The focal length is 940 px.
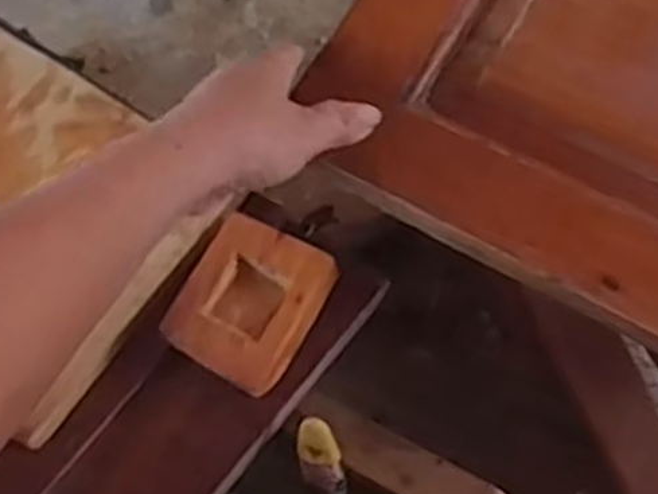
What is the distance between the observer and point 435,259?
2.377 ft

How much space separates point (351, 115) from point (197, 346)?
14.5 cm

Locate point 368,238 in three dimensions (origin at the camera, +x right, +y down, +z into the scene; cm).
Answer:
(3.1, -0.6, 73.3)

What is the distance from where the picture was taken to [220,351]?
0.497m

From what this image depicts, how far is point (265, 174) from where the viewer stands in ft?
1.437

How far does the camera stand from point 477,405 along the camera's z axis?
0.682 m

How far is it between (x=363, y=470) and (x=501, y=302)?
0.577ft

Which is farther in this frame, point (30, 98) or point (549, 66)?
point (30, 98)

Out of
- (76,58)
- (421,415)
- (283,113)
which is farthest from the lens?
(76,58)

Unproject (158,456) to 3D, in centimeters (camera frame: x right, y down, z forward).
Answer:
(-9.2, 11.4, 51.9)

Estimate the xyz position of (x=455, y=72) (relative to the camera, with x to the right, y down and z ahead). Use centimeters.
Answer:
(7.1, -9.8, 52.5)

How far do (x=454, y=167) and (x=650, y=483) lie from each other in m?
0.262

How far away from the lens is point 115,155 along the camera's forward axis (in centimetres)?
38.3

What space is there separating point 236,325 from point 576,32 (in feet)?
0.817

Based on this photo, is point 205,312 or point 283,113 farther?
point 205,312

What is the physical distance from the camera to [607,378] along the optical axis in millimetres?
612

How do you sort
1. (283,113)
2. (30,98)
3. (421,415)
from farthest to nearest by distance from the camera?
1. (421,415)
2. (30,98)
3. (283,113)

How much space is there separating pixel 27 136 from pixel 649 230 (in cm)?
37.2

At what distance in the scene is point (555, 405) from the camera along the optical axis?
0.675 metres

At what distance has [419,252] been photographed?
726 millimetres

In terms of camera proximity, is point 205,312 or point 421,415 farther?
point 421,415

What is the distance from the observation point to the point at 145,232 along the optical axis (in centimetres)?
37.9

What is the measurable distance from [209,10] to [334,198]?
0.885 feet
